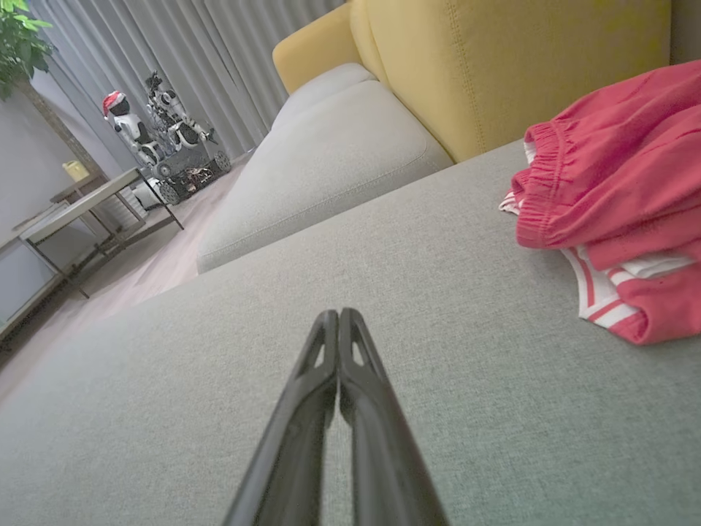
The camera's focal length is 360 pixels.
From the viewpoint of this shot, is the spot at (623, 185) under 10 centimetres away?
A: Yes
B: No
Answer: B
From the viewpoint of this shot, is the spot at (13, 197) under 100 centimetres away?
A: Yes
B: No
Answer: B
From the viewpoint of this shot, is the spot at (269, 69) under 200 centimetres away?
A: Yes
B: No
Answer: B
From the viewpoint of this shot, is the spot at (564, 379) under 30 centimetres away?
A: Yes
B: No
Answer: A
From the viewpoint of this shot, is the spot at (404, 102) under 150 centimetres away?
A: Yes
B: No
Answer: A
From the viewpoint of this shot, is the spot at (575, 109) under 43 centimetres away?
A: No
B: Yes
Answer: B
